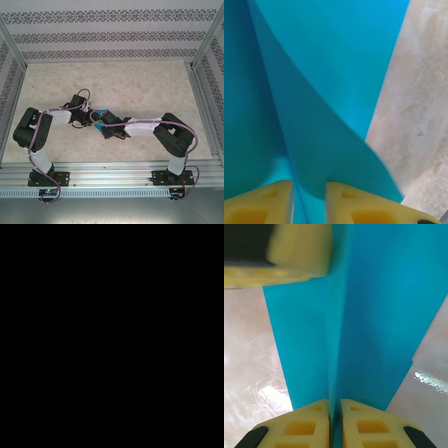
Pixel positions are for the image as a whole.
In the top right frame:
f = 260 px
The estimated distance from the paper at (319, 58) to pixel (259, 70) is 0.03 meters.
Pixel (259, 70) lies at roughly 0.08 meters from the camera.
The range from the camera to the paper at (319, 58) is 0.10 meters.
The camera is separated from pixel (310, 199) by 0.11 meters.
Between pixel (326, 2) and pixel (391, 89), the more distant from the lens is pixel (391, 89).
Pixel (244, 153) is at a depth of 0.09 meters.
